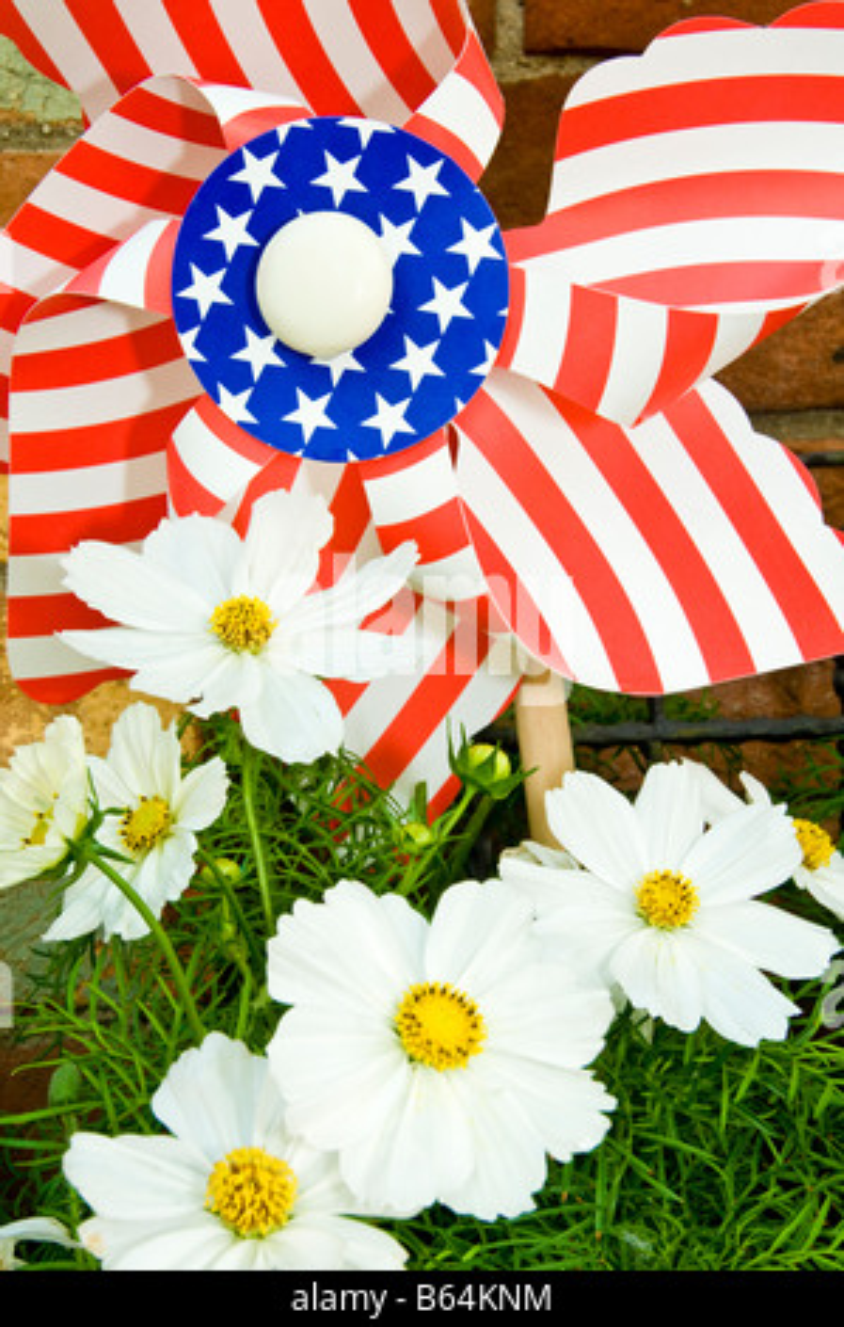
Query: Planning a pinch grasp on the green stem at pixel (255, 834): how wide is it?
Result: 0.2 cm.
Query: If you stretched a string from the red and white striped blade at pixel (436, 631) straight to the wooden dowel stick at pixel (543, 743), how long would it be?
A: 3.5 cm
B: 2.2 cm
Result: A
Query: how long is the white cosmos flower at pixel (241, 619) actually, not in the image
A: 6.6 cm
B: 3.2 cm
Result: A
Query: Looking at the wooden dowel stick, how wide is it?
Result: 1.1 cm.
